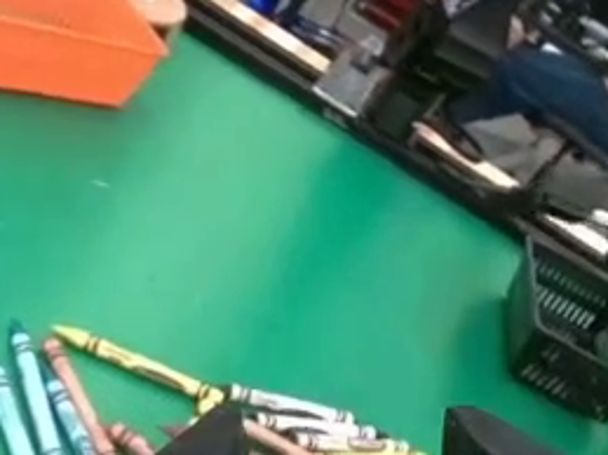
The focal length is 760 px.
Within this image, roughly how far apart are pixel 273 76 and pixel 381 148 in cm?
12.9

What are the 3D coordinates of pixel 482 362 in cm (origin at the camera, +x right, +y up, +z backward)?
(13.2, -10.1, -56.2)

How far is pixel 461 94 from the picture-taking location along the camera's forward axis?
2.462ft

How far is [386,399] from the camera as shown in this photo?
467mm

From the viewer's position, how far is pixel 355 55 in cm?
79.4

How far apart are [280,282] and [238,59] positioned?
1.115ft

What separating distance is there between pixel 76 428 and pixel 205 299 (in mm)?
146

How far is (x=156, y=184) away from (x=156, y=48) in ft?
0.324

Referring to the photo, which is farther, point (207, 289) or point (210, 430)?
point (207, 289)

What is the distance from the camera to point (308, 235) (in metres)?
0.581

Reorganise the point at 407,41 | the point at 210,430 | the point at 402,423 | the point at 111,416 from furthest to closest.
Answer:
the point at 407,41, the point at 402,423, the point at 111,416, the point at 210,430

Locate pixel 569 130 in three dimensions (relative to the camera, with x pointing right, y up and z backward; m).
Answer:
(0.836, 0.302, -2.477)

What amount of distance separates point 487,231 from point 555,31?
1.946 metres

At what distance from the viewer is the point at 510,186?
79.5 cm

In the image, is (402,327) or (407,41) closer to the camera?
(402,327)

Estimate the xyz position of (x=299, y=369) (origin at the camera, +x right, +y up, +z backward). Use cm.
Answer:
(-0.3, -8.4, -44.6)

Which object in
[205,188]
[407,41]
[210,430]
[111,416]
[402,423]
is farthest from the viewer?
[407,41]

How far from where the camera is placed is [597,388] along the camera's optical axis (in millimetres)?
544

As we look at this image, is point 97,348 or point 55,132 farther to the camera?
point 55,132

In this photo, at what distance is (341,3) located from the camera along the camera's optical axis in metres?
2.838

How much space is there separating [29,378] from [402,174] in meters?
0.514

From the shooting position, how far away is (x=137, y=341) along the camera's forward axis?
39.3cm

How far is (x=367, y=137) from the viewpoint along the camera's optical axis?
77.3 cm
